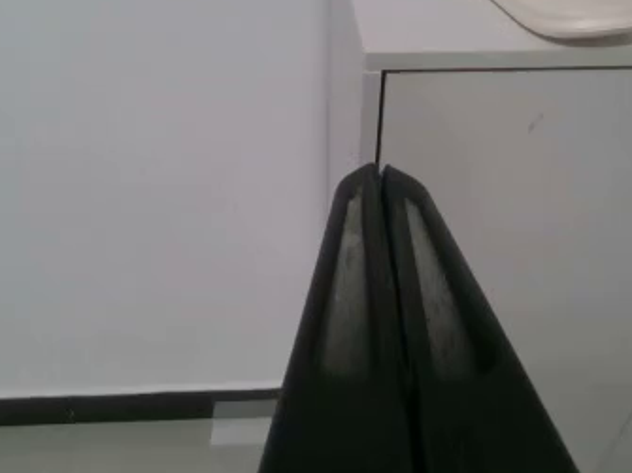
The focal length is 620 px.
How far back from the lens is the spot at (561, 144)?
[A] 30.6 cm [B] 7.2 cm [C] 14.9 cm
A
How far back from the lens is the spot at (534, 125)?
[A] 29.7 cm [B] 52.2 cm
A
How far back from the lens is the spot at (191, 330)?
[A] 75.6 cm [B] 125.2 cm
A
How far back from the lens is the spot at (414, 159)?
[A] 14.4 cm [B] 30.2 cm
B
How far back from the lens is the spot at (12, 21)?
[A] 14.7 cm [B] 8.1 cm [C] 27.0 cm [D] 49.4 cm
D
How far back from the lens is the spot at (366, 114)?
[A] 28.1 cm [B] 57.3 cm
A
